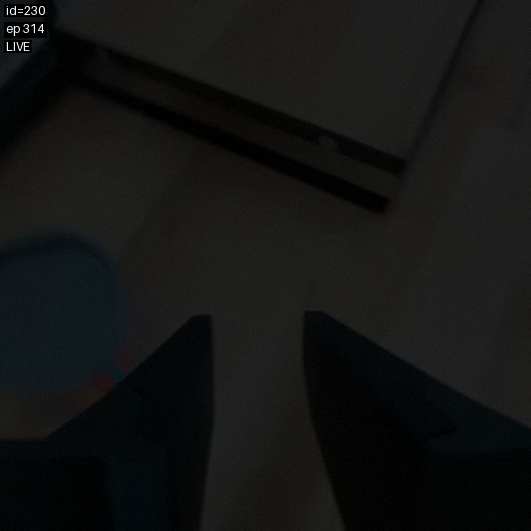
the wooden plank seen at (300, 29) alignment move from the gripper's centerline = 37 millimetres to the right; 68 millimetres up
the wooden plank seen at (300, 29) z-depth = 268 millimetres
